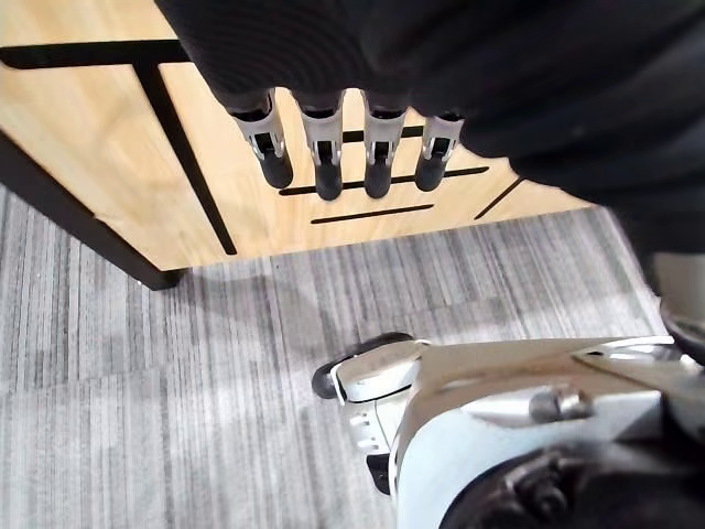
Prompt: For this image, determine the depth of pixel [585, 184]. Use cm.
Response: Approximately 7 centimetres

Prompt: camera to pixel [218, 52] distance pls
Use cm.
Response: Approximately 7 centimetres

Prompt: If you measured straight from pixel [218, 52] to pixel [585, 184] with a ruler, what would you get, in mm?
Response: Approximately 83 millimetres

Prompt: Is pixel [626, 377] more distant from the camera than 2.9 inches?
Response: Yes

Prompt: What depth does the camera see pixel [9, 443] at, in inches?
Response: Approximately 18 inches

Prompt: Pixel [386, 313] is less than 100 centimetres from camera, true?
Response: Yes

